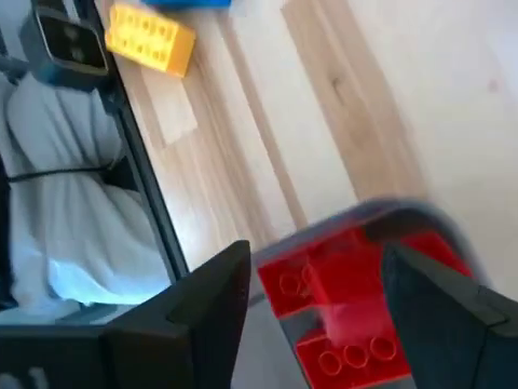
[INFO] TCP approach distance the glossy studded orange block (cm): 16.1
[INFO] side shift to align with the glossy studded orange block (cm): 10.3 left
[INFO] Cam view up-or-down from the tool axis for the glossy studded orange block: up
